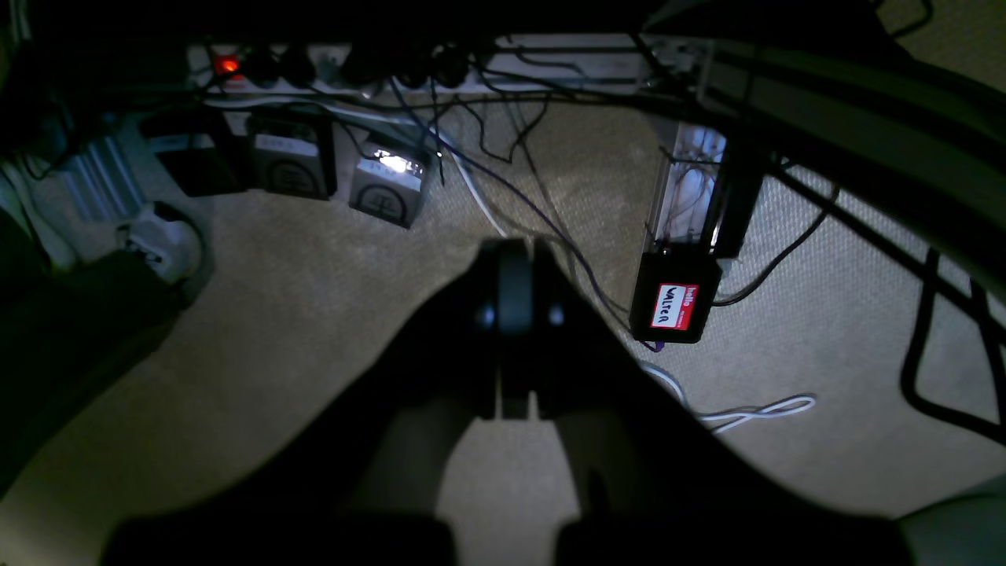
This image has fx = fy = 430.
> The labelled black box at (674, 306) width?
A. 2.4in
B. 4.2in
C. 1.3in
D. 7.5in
B
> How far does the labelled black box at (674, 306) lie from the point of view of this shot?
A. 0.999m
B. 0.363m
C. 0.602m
C
